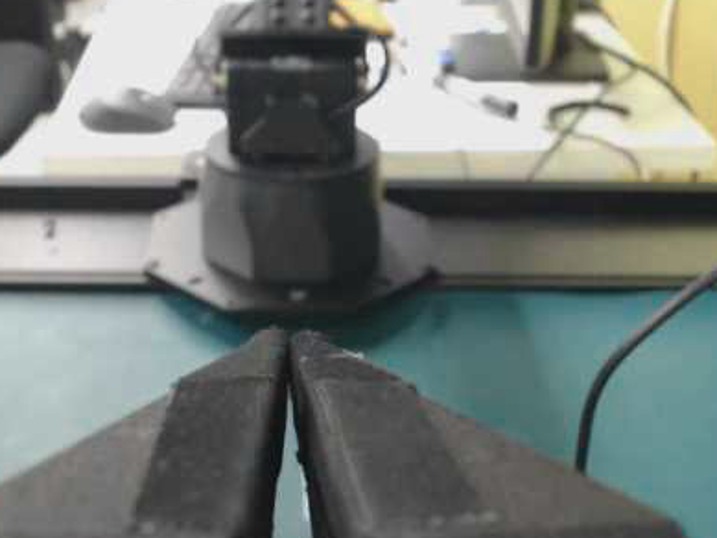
From where this photo was taken, how far away is pixel column 633, row 441?
A. 18.2 in
B. 26.6 in
C. 12.4 in
B.
From where this photo was taken, how far away is pixel column 634, row 378?
A. 42.2 in
B. 61.2 in
C. 29.0 in
C.
From where this photo was taken, how far away is pixel column 34, row 247?
A. 17.8 in
B. 33.6 in
B.
From where this photo was taken, how far away is pixel column 651, row 164?
A. 44.4 in
B. 28.6 in
C. 107.2 in
D. 69.0 in
A.
